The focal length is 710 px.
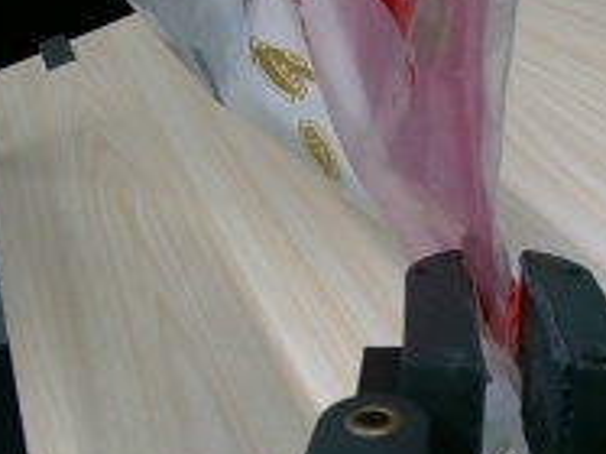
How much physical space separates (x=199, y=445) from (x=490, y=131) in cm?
20.8

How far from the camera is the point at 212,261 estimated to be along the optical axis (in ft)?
1.121

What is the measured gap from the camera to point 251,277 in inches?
12.82

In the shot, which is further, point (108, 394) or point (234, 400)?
point (108, 394)

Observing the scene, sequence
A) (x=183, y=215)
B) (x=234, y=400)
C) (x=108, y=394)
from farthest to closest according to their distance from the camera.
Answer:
1. (x=183, y=215)
2. (x=108, y=394)
3. (x=234, y=400)

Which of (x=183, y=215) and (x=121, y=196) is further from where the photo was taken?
(x=121, y=196)

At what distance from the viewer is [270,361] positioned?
0.288 meters

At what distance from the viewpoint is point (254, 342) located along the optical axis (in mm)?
298

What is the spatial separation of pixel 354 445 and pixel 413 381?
13 mm

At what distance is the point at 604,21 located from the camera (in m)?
0.389

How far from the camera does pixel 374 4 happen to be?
13.2 centimetres

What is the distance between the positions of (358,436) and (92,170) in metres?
0.383

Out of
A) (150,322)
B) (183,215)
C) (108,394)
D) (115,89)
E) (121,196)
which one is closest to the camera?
(108,394)

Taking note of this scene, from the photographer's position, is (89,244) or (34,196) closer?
(89,244)

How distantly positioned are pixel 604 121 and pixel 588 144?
1.9cm

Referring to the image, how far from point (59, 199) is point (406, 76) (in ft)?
1.063

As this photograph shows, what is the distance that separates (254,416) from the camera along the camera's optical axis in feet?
0.892

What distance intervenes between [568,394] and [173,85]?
1.395 ft

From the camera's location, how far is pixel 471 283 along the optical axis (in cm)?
10.4

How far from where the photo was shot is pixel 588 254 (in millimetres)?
275

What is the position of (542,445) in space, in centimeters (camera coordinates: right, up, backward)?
(2.9, -2.6, -8.0)

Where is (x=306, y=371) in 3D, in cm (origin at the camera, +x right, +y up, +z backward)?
(0.2, -5.7, -27.9)

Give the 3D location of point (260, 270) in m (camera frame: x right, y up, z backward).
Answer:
(-0.018, -0.020, -0.327)
